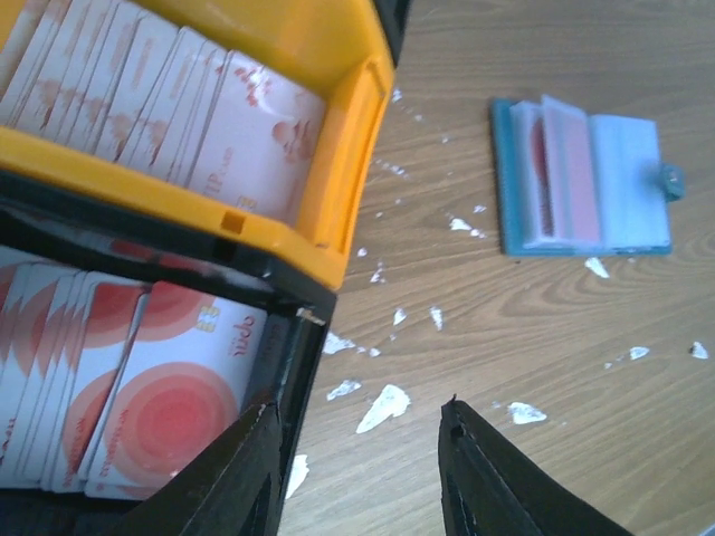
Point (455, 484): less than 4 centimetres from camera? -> No.
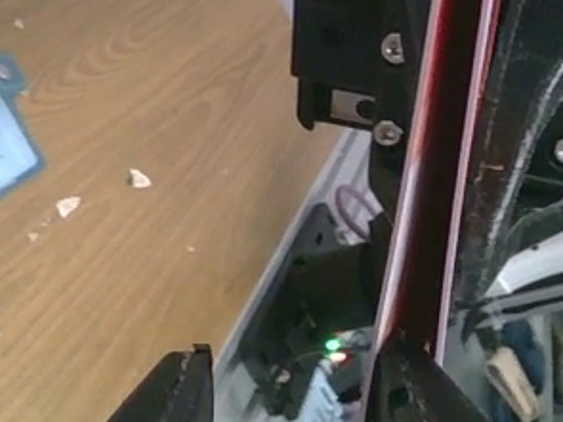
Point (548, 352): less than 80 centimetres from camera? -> No.
